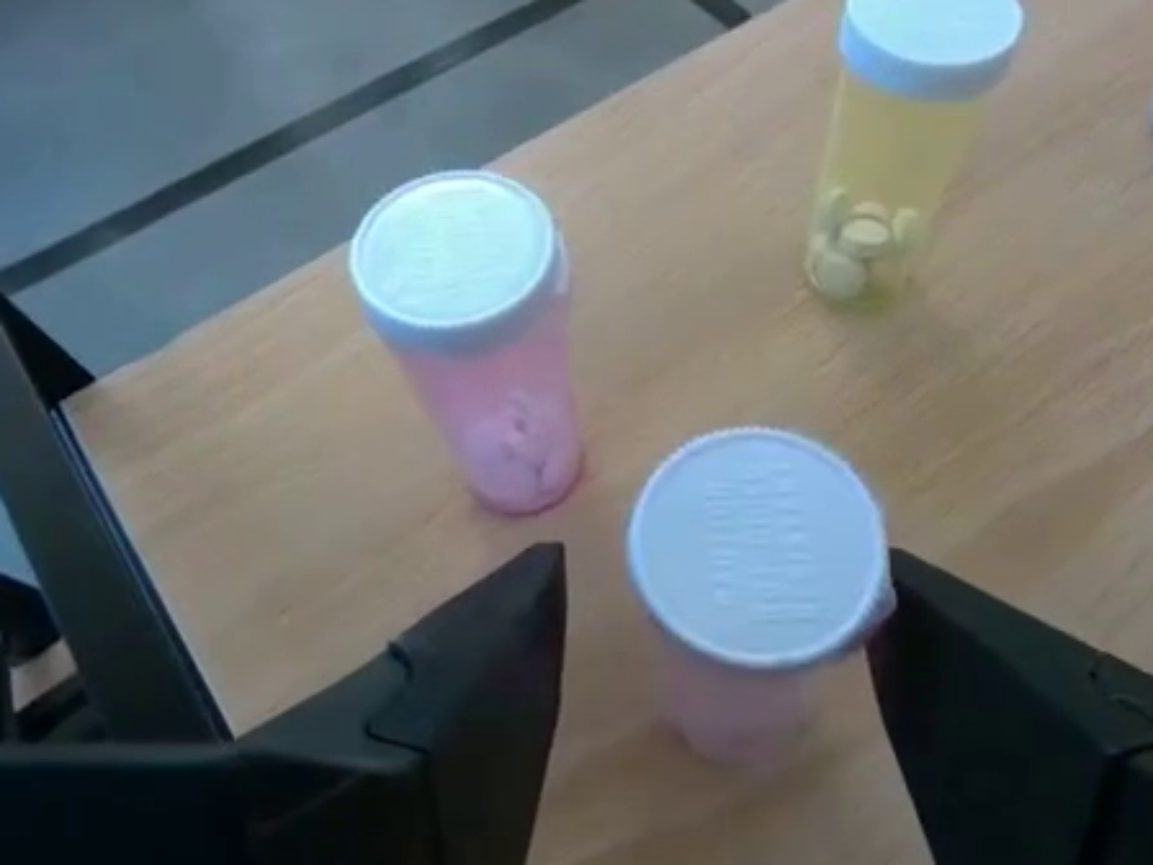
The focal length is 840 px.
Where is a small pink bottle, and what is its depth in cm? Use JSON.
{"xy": [456, 243], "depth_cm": 10.2}
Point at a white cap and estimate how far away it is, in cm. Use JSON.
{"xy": [755, 534], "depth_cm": 8.4}
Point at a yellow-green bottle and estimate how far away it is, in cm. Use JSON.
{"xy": [932, 21], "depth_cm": 12.2}
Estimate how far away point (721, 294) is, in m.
0.169
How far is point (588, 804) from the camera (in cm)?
12.6
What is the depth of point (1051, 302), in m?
0.166
